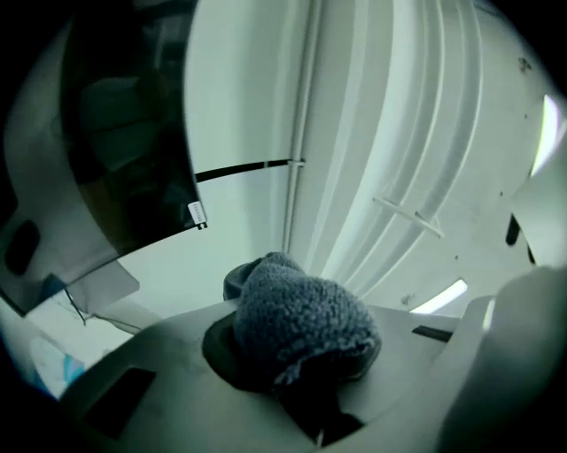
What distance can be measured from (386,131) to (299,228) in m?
0.811

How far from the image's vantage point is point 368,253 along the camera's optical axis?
81.9cm

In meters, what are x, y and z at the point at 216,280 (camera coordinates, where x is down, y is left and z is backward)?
(0.360, 0.444, -0.780)

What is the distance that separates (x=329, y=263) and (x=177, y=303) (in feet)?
4.050

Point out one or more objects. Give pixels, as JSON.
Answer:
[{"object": "cloth", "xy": [300, 324]}]

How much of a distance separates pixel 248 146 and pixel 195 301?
3.225 feet

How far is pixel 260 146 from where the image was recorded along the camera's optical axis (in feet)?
1.750

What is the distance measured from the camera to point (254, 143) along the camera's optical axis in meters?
0.508

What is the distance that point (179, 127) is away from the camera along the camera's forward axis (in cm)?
6.5

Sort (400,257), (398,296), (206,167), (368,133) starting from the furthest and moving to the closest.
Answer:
(398,296)
(400,257)
(368,133)
(206,167)

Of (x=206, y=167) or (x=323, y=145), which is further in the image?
(x=323, y=145)

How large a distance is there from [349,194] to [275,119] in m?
0.585

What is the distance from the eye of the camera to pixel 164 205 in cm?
8.6

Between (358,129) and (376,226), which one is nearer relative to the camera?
(358,129)

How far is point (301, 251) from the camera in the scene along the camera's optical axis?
3.380 ft

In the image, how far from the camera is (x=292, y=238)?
1050 mm

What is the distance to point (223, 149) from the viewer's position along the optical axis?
0.441 meters

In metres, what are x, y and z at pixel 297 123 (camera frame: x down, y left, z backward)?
(-0.491, -0.059, -0.555)
